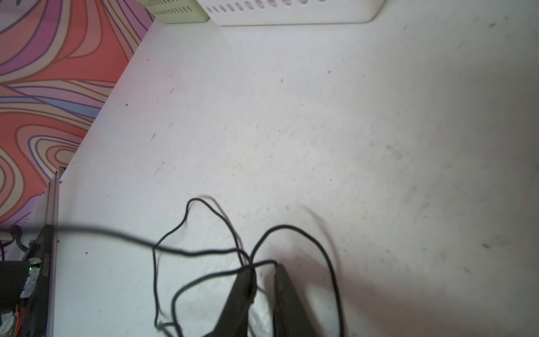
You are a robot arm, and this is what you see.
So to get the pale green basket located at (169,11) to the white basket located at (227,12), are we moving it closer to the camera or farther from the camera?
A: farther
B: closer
B

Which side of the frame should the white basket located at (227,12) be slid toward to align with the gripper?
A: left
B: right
B

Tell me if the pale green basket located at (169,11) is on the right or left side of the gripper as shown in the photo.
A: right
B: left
B

